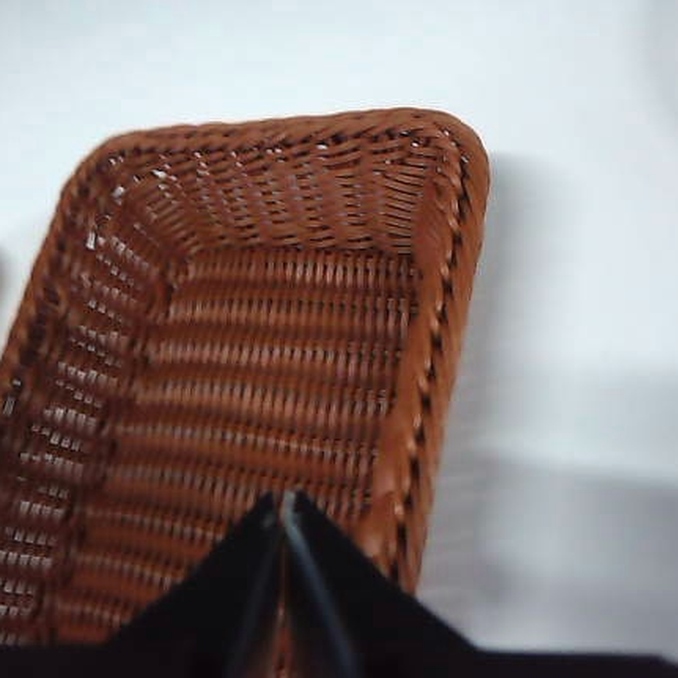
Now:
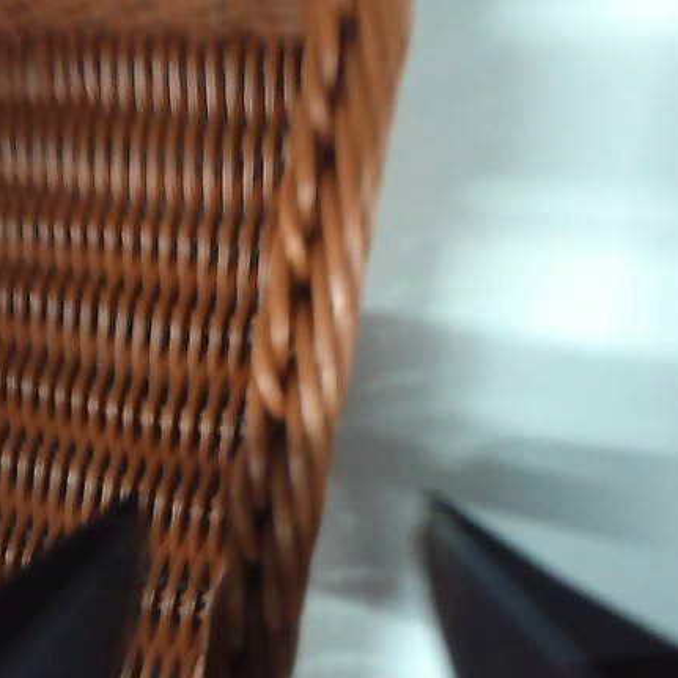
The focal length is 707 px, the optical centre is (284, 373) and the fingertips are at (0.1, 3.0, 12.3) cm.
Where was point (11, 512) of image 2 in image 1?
[221, 510]
